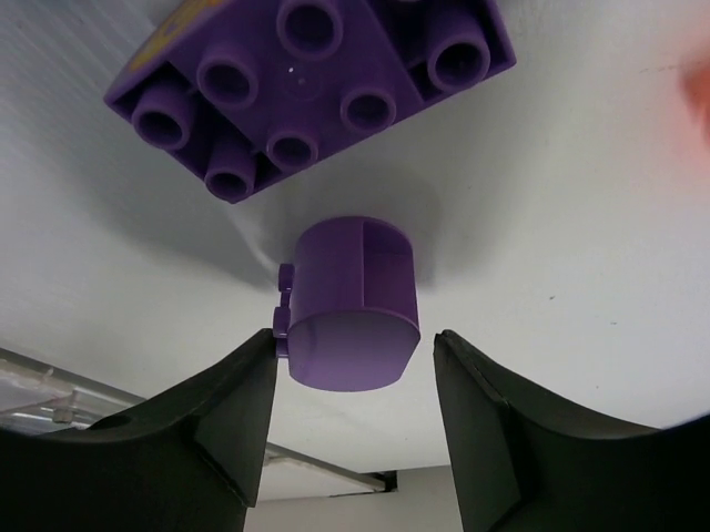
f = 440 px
Looking at this photo, what's the depth of the purple brick located at <316, 83>?
a. 2.8 in b. 0.6 in c. 0.3 in d. 1.3 in
Answer: a. 2.8 in
Distance of the purple cylinder located at <353, 294> relative to the purple brick located at <316, 83>?
a. 2.2 in b. 1.5 in c. 1.0 in d. 0.6 in
Answer: a. 2.2 in
From where the camera sits, does the purple cylinder located at <353, 294> lie nearer than the surface at <534, 315>?
a. No b. Yes
Answer: b. Yes
Depth reading at the surface at <517, 125>?
a. 2.0 in b. 7.6 in c. 14.7 in d. 3.9 in
Answer: d. 3.9 in
From this vantage point, how far off is the surface at <484, 398>?
a. 3.6 in b. 9.7 in c. 5.9 in d. 16.0 in
Answer: a. 3.6 in
Along the viewing direction, how far away is the surface at <508, 175>?
a. 4.4 in b. 9.4 in c. 6.5 in
Answer: a. 4.4 in
